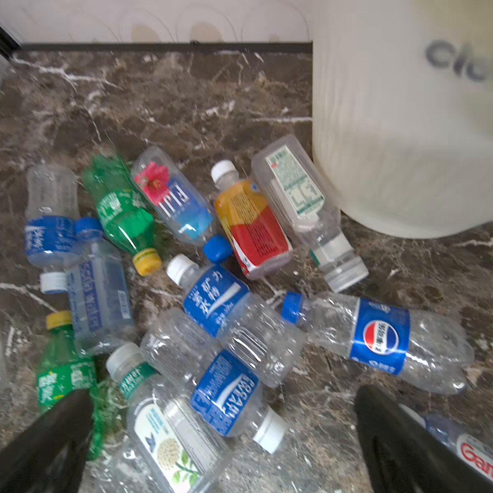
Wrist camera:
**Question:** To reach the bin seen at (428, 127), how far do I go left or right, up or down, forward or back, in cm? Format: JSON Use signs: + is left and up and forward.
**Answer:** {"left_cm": -10.8, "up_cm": 7.4, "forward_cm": 9.1}

